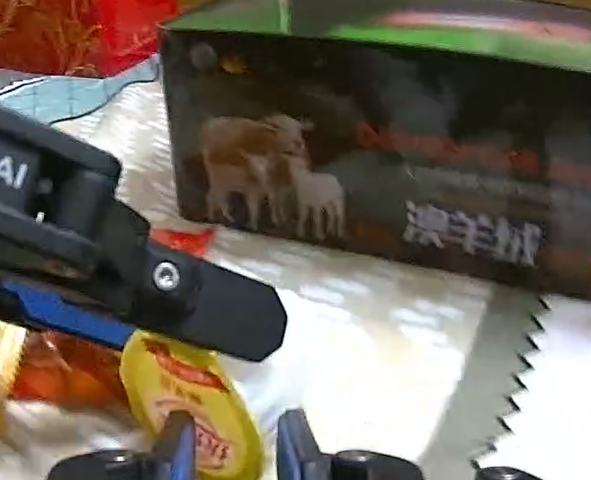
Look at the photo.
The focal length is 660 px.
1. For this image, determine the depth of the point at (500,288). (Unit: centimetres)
Approximately 23.2 cm.
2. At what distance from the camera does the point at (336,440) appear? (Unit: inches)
I'd estimate 7.1 in.
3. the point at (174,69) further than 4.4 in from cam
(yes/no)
Yes.
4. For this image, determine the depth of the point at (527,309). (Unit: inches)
Approximately 8.8 in.
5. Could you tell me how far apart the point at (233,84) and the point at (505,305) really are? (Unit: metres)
The distance is about 0.126 m.
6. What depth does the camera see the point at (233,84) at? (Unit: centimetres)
It's roughly 24.2 cm from the lens.
